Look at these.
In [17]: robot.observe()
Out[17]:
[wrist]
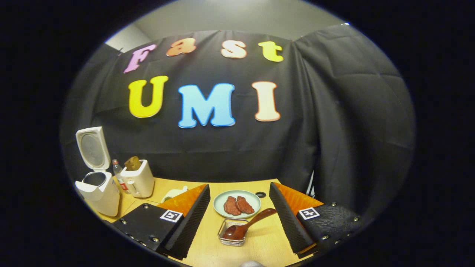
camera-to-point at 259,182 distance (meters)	0.605
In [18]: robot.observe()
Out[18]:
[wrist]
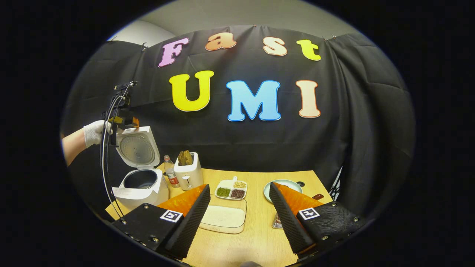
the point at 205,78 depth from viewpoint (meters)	0.687
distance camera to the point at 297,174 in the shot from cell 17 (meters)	0.720
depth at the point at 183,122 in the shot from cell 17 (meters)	0.661
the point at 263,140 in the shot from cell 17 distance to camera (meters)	0.737
